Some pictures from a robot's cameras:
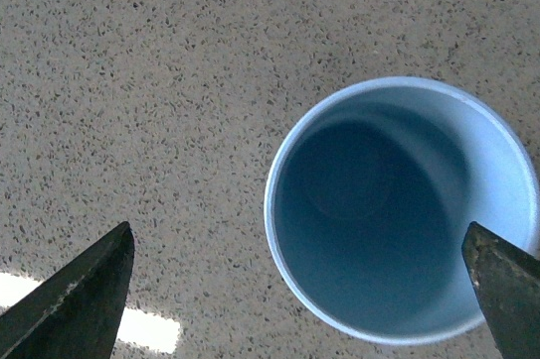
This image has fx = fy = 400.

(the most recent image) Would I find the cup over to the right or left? right
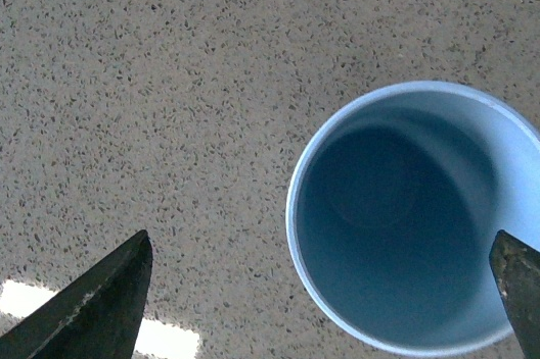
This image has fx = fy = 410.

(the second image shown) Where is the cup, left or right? right
